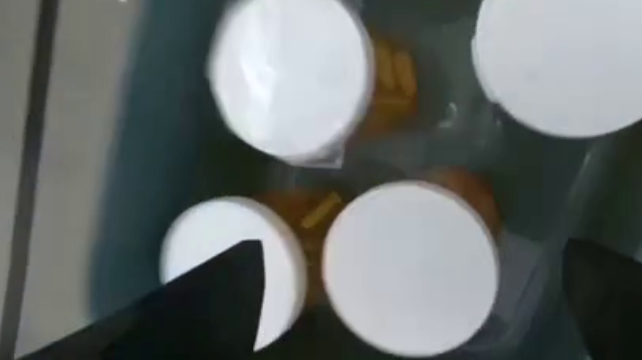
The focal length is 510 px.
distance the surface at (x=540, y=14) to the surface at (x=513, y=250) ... 0.098 meters
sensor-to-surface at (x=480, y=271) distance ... 0.117 meters
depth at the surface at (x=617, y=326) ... 0.083 meters
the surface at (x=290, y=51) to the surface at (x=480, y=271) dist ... 0.071 meters
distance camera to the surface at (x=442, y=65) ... 0.179 meters
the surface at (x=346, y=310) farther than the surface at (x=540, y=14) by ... 0.026 meters
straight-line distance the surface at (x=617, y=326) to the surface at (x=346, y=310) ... 0.065 meters
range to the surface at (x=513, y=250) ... 0.177 meters
